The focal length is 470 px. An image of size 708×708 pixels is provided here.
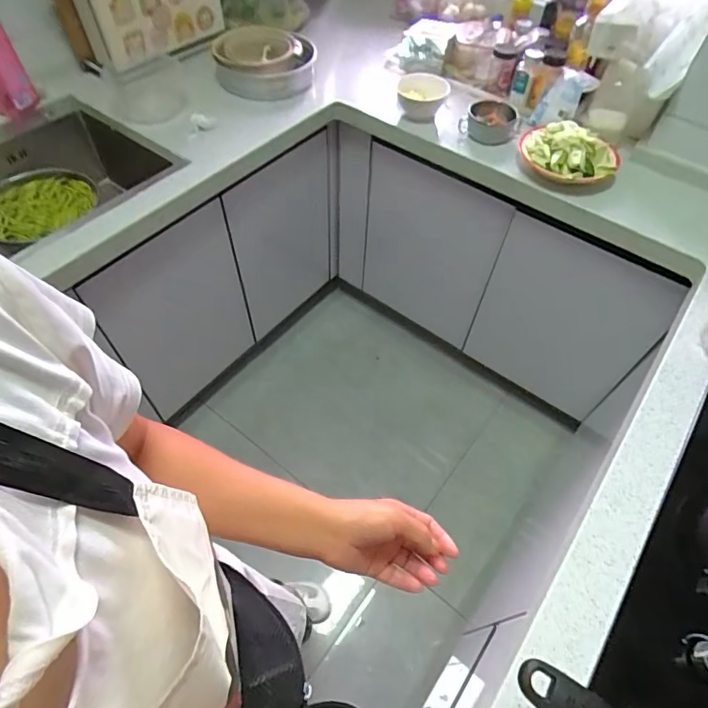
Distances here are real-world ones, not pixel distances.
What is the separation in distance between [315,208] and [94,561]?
1.37 m

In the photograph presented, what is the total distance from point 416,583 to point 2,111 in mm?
1307

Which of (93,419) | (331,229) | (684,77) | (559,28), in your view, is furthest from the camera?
(331,229)

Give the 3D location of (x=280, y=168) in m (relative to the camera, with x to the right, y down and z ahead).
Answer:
(-0.218, -0.549, 1.387)

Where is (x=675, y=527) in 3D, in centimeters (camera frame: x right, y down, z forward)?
(54.3, 29.3, 79.4)

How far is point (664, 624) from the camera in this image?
0.76 metres

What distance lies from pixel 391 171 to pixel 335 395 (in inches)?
30.80

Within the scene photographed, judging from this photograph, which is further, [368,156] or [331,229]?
[331,229]

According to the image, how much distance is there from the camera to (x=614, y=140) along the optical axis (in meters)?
1.09

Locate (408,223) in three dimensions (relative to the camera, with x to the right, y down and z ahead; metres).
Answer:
(0.163, -0.390, 1.405)

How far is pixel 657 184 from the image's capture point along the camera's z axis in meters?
1.03

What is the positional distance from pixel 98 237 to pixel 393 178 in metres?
0.75

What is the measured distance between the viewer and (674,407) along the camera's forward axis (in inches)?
27.76

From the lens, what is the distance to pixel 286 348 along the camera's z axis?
5.636ft

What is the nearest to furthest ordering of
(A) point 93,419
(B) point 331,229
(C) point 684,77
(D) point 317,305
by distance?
(A) point 93,419, (C) point 684,77, (B) point 331,229, (D) point 317,305

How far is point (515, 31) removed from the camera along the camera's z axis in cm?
119.9

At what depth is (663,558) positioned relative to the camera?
2.563 ft

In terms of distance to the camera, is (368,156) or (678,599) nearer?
(678,599)

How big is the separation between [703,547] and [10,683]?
0.92 meters

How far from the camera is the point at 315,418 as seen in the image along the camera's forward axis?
1655mm

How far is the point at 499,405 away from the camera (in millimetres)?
1607

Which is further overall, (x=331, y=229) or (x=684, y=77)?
(x=331, y=229)

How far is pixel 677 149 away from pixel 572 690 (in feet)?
3.69
